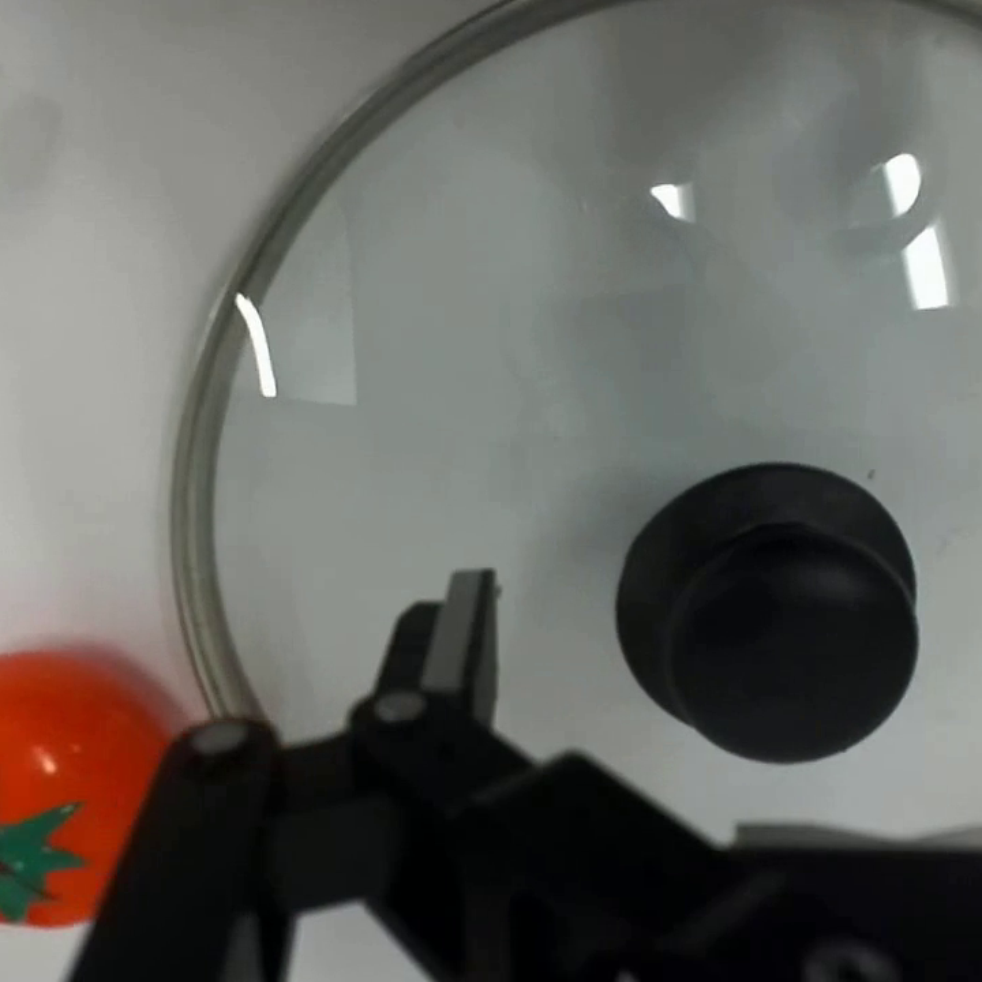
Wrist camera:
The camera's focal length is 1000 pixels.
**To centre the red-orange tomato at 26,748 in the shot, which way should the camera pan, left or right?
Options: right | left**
left

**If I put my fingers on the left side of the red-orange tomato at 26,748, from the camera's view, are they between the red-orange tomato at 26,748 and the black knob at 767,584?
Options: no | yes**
no

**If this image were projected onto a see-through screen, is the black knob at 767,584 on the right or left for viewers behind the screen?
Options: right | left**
left

